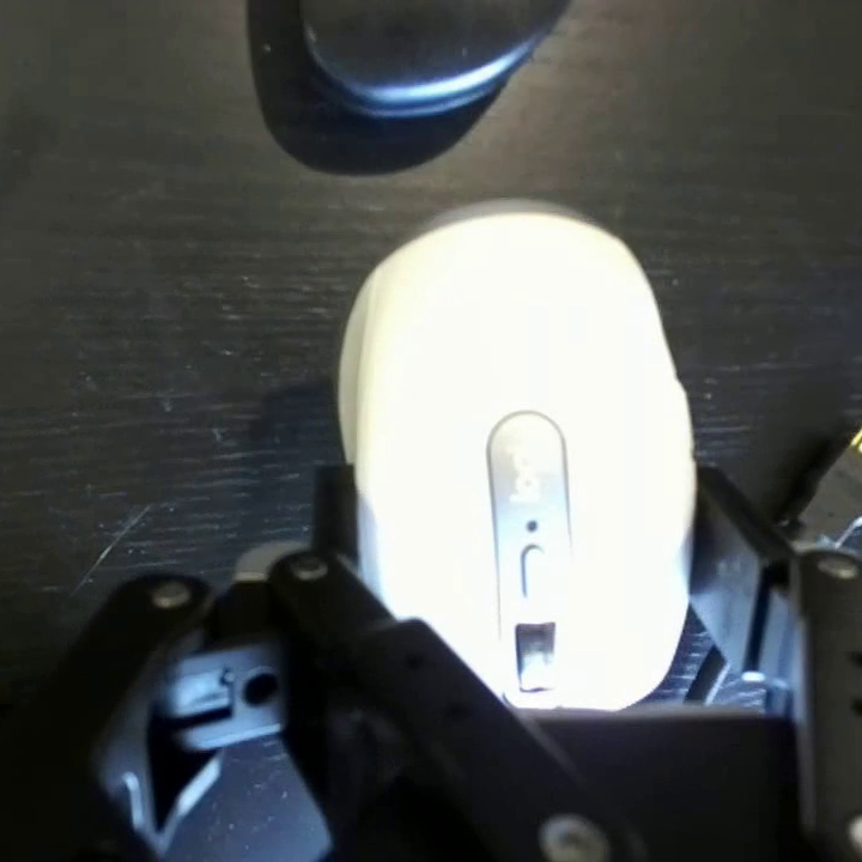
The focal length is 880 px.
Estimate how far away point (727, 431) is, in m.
0.279
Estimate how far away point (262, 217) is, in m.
0.247
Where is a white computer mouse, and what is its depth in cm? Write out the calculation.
Location: (514, 399)
Endpoints: (356, 484), (690, 437)
Apparent size = √((690 - 356)² + (484 - 437)²) = 337 px
Physical size ≈ 5.9 cm
Distance from the camera = focal length · physical size / apparent size = 880 · 5.9 / 337 = 15.4 cm
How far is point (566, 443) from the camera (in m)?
0.151
